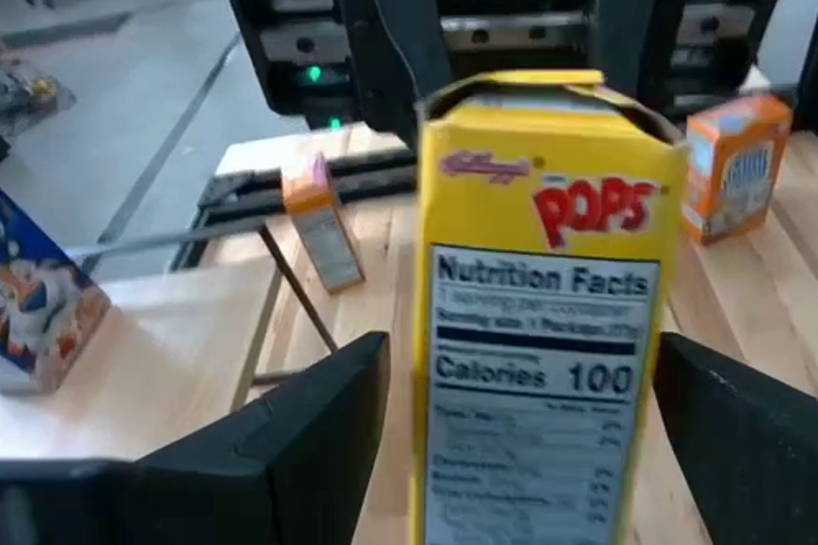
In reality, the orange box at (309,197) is 3.9 cm wide.
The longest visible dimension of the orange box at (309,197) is 13.3 cm.
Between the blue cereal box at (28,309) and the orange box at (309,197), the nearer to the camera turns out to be the blue cereal box.
